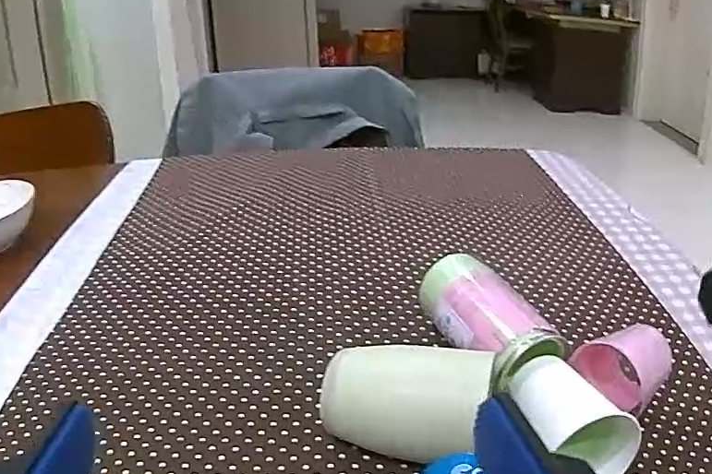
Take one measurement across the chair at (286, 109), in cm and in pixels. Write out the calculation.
Physical size ≈ 50.2 cm
Opposite edges: (172, 115), (418, 104)
Apparent size = √((418 - 172)² + (115 - 104)²) = 246 px
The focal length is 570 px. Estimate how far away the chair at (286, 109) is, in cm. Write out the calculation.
Depth = focal length · physical size / apparent size = 570 · 50.2 / 246 = 116.3 cm
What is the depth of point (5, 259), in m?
0.649
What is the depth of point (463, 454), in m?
0.281
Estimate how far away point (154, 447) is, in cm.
37.8
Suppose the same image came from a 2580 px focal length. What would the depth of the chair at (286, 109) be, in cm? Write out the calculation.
Depth = focal length · physical size / apparent size = 2580 · 50.2 / 246 = 526.5 cm
